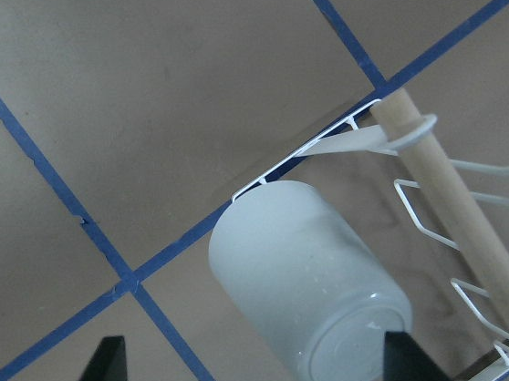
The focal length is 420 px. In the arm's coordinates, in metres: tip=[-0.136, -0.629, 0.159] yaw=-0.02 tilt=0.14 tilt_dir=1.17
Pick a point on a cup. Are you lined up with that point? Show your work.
Cup: at (303, 277)
Spot straight below the gripper: (243, 319)
Gap right in the image ≈ 0.023 m
Gap up in the image ≈ 0.022 m
Image right, in the arm's axes = (cos(yaw), sin(yaw)) = (cos(-0.02), sin(-0.02)) = (1.000, -0.020)
Image up, in the arm's axes = (-sin(yaw), cos(yaw)) = (0.020, 1.000)
Move = gap right × image right + gap up × image up = 0.023 × (1.000, -0.020) + 0.022 × (0.020, 1.000) = (0.023, 0.022) m
Goal = tip + move = (-0.136, -0.629) + (0.023, 0.022) = (-0.113, -0.607) m
Distance to move = √(0.023² + 0.022²) = 0.032 m
Lined up (within 0.02 m)? 0.032 ≥ 0.02, so no
